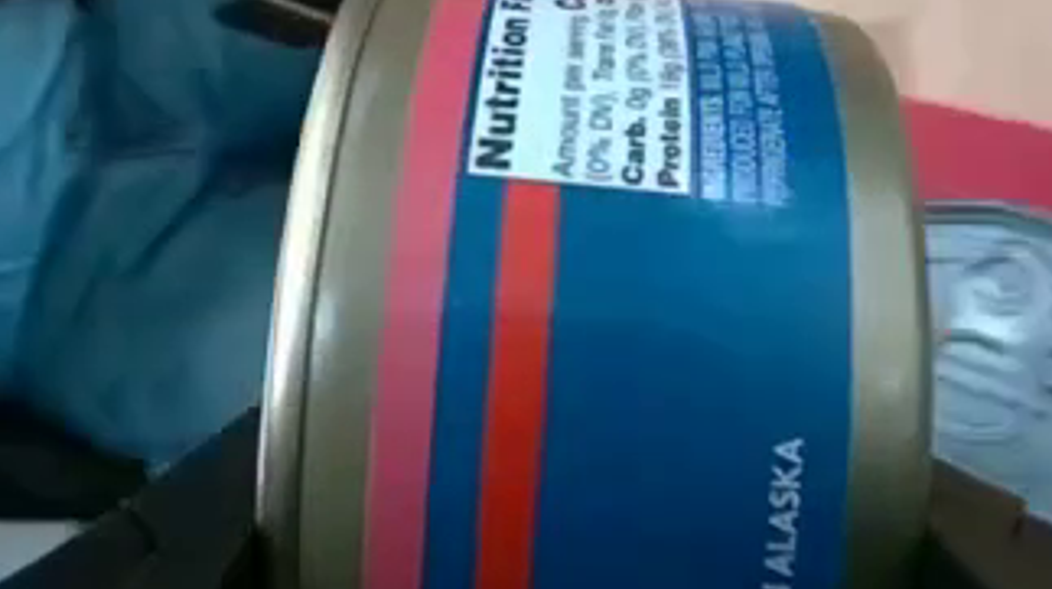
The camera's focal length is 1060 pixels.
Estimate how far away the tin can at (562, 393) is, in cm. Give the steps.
Physical size ≈ 4.6 cm
Endpoints: (265, 393), (929, 393)
Size in the image = 929 - 265 = 664 px
Distance from the camera = focal length · physical size / size in the image = 1060 · 4.6 / 664 = 7.3 cm
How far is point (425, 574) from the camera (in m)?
0.07
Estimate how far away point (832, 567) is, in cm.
7.1
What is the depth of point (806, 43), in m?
0.09
